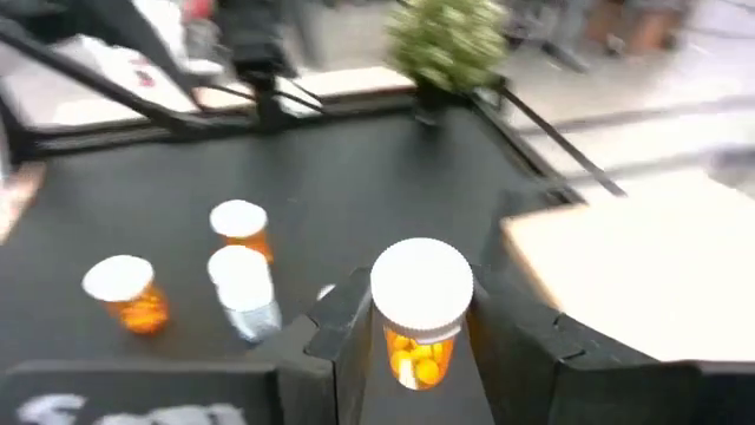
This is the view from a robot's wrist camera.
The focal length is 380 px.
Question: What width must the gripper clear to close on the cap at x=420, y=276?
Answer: about 2.5 cm

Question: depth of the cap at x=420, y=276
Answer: about 9.4 cm

